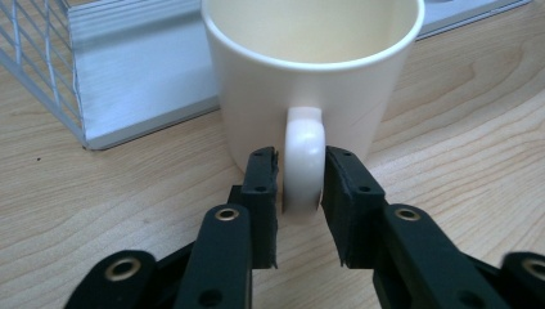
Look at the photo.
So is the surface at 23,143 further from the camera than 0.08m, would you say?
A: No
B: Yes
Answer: B: Yes
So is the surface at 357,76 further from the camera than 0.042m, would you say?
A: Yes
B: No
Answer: A: Yes
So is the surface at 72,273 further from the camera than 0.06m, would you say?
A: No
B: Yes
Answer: B: Yes
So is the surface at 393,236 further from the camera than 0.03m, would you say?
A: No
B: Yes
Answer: B: Yes
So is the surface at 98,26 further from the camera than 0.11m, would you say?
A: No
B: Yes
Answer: B: Yes
